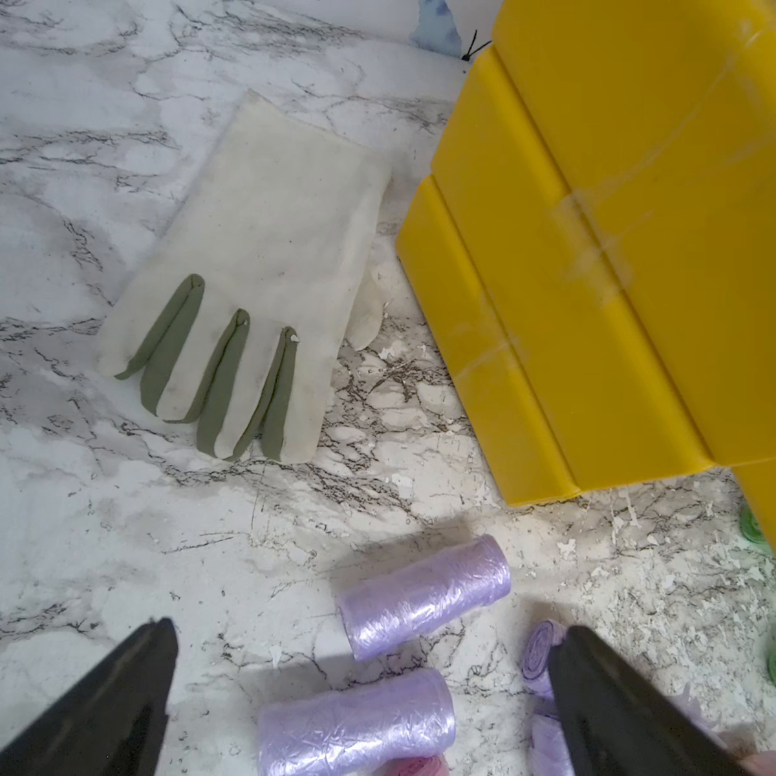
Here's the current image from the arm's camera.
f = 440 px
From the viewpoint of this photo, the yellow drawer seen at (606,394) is 0.194 m away.
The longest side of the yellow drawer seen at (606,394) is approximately 0.196 m.
